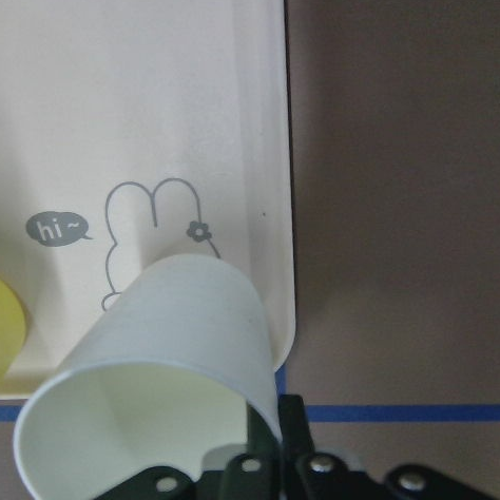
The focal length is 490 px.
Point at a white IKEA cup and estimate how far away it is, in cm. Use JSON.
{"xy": [152, 391], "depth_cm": 19.6}
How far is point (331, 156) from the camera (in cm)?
20.3
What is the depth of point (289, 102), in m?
0.20
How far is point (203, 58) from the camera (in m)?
0.19
